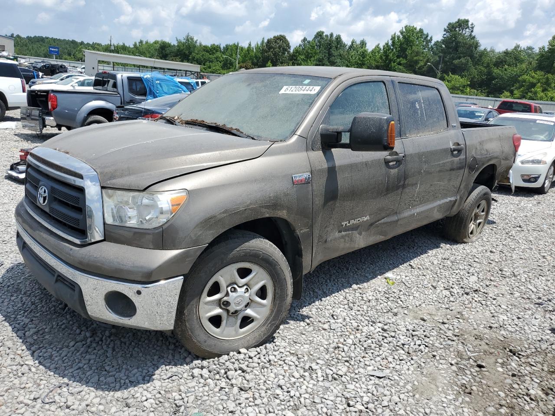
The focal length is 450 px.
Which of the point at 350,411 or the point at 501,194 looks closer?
the point at 350,411

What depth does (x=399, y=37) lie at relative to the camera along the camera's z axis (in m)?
73.2

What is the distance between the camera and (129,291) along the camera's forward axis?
2.52 metres

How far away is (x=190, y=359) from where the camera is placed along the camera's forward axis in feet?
9.90

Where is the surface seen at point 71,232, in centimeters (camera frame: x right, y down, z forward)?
(-125, 15, 273)

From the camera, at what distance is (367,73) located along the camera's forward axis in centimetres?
396

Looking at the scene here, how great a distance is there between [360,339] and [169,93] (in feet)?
37.5

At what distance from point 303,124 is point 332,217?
0.75 m

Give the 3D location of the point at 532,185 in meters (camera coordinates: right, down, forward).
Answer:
(5.22, -0.47, 9.22)

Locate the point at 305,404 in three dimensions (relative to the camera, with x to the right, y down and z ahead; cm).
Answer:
(17, 118, 269)

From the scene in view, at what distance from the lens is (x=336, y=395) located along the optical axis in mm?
2797

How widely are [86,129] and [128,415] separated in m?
2.18

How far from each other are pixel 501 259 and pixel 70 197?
188 inches

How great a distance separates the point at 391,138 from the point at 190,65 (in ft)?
181

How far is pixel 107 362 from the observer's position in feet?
9.62

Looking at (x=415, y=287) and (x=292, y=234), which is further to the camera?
(x=415, y=287)

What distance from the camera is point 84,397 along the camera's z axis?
103 inches

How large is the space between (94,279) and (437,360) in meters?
2.41

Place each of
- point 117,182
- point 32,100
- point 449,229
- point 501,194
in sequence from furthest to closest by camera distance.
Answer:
point 32,100
point 501,194
point 449,229
point 117,182

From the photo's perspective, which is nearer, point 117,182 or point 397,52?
point 117,182

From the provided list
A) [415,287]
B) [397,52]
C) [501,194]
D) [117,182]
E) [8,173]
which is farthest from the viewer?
[397,52]

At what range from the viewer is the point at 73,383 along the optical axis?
2.71 m

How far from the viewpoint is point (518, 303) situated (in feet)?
14.1
